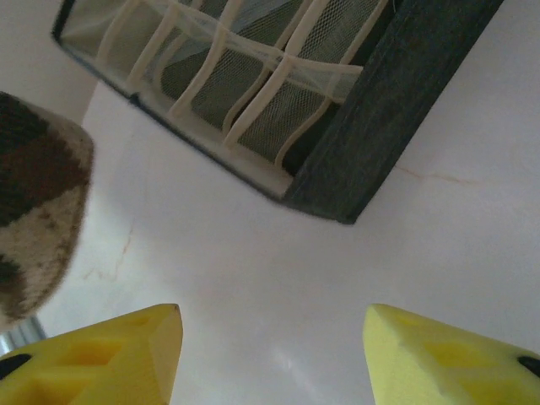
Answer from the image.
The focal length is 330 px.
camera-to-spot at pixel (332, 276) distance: 24.9 centimetres
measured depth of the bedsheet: not in this picture
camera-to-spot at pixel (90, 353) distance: 7.3 centimetres
